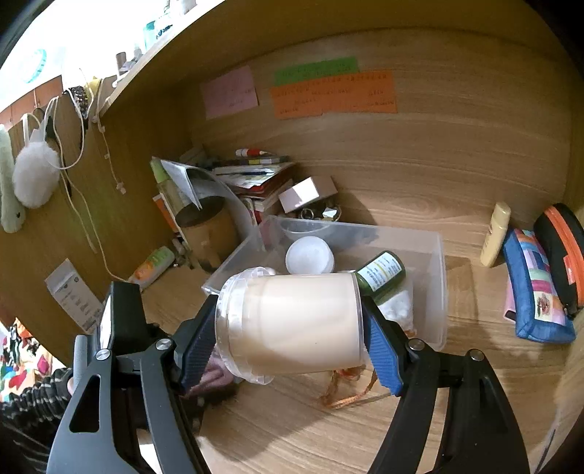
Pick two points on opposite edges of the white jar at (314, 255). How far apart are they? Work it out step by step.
Physical span ≈ 6.5 cm
Endpoints: (285, 255), (333, 255)
Span in the image = 333 - 285 = 48 px
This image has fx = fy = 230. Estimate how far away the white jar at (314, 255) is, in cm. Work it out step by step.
Distance from the camera = focal length * physical span / span in the image = 230 * 6.5 / 48 = 31.1 cm
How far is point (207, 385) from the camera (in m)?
0.18
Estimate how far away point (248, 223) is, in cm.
38.9
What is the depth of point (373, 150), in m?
0.31
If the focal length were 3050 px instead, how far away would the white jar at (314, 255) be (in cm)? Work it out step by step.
Distance from the camera = focal length * physical span / span in the image = 3050 * 6.5 / 48 = 413.0 cm
